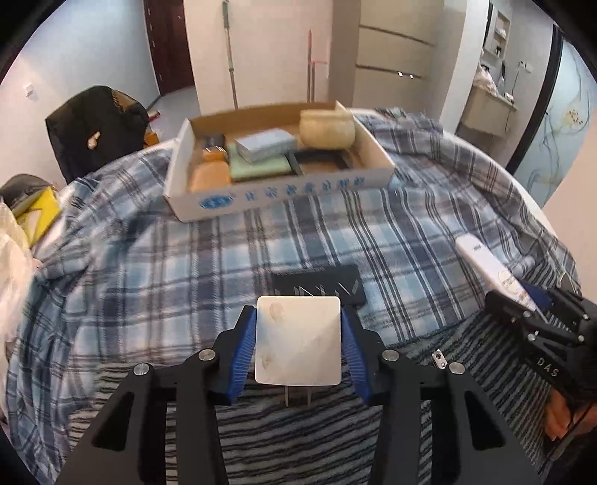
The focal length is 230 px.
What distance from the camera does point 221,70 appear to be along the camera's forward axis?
3.603 feet

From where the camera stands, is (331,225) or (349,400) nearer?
(349,400)

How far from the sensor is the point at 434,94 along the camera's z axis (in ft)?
3.878

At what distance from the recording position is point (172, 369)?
0.222ft

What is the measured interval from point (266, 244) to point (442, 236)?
18.8 cm

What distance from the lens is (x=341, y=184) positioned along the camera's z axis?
8.82 inches

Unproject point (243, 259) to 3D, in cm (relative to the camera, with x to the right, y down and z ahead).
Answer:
(-4.9, 0.6, 20.1)

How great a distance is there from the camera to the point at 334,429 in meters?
0.097

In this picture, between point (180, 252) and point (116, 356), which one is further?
point (180, 252)

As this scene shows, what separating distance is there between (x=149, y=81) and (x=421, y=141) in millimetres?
4234

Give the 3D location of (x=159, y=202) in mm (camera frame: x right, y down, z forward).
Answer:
(-161, -57, 228)

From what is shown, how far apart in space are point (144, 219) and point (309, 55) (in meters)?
1.384

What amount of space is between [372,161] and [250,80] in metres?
1.478

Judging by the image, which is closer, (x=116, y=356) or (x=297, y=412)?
(x=297, y=412)

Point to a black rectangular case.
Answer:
(317, 285)

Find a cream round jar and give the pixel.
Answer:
[327, 127]

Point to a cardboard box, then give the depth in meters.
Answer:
(283, 190), 0.214 meters

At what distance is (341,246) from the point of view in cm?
20.9

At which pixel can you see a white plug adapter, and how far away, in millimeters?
(299,341), 111 millimeters

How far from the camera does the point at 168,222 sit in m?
0.213

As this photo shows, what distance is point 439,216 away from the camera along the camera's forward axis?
0.775 feet
